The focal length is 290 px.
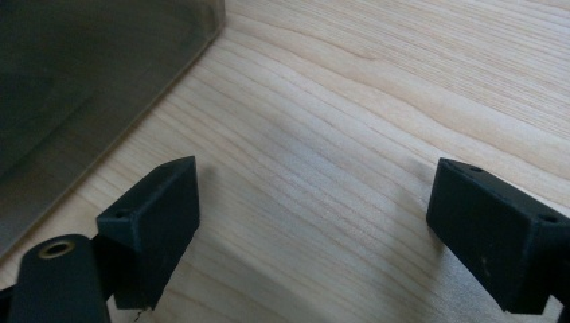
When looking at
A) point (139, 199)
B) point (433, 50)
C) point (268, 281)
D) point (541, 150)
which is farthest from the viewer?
point (433, 50)

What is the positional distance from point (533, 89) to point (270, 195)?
0.408 feet

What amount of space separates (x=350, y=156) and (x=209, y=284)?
67 millimetres

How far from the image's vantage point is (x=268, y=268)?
94mm

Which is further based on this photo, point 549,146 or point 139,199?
point 549,146

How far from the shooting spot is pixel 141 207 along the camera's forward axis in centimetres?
6.2

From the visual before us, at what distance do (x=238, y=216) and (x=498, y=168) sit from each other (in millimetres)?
98

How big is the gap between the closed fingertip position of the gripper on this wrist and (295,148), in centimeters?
1.2

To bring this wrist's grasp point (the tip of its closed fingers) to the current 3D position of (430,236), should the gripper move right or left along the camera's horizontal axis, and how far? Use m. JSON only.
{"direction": "right", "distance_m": 0.040}

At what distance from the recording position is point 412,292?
0.090m

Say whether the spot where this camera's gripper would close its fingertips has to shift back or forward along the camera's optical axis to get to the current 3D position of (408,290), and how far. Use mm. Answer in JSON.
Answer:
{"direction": "back", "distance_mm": 22}

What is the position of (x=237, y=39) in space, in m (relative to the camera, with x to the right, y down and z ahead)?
(-0.023, -0.059, 0.142)

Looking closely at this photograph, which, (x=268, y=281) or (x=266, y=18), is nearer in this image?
(x=268, y=281)

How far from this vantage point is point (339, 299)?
0.089 m

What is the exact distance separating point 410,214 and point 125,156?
10.8 cm

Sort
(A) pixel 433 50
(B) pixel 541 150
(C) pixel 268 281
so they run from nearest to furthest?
1. (C) pixel 268 281
2. (B) pixel 541 150
3. (A) pixel 433 50

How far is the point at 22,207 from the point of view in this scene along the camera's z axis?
10.1cm

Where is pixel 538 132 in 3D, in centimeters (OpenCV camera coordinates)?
(10.3, -1.2, 11.7)

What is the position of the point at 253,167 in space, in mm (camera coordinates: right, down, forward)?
(-12, 2, 110)

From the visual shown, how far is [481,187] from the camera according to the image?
0.228 feet

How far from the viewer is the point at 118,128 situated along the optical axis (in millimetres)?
117

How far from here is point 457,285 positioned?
0.298ft

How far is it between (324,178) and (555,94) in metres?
0.110

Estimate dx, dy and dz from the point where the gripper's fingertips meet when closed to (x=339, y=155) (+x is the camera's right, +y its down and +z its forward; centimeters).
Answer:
(1.2, -0.9, 0.0)

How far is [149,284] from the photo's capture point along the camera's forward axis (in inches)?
2.54

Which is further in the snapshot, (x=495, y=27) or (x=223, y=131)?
(x=495, y=27)

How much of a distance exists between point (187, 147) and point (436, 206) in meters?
0.090
